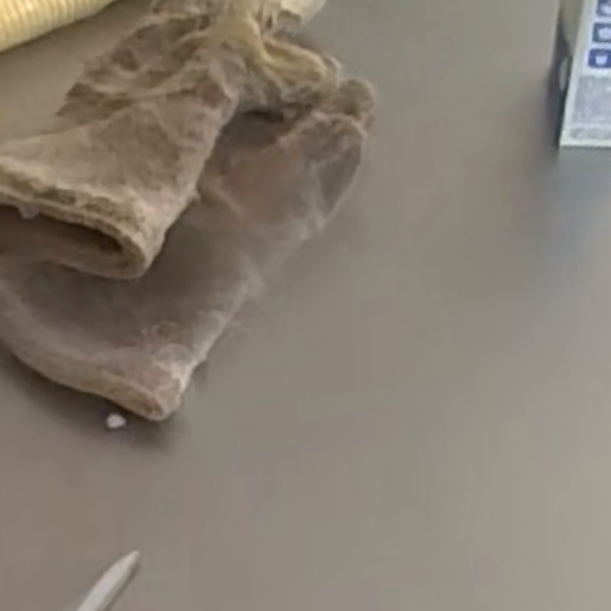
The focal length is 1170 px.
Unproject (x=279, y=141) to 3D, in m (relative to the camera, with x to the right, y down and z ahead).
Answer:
(-0.017, -0.110, 0.783)

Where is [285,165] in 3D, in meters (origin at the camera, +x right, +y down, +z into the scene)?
(-0.013, -0.093, 0.772)

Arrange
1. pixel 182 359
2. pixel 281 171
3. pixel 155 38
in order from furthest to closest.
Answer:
pixel 155 38, pixel 281 171, pixel 182 359

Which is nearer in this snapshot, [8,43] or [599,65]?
[599,65]

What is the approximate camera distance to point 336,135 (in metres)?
0.759

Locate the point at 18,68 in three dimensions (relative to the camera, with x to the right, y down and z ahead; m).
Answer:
(-0.229, -0.189, 0.915)

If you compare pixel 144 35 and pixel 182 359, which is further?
pixel 144 35

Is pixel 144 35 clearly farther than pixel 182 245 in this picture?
Yes

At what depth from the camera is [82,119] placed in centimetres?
82.9

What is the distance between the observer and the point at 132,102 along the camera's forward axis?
31.65 inches

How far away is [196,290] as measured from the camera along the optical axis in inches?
28.41

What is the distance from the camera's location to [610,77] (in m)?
0.762

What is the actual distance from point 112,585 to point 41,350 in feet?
0.521

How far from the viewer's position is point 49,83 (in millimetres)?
883

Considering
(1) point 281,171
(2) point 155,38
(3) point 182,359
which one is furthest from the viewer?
(2) point 155,38

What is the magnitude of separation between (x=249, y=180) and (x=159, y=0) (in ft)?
0.748

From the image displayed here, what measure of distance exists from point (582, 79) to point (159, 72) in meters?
0.290

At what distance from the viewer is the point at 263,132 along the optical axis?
795 mm

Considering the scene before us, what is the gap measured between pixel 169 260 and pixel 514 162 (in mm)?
284

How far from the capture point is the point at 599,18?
2.383 ft

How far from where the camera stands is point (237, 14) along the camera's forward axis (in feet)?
2.716

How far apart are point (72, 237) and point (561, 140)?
0.344m

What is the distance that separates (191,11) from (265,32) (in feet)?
0.282
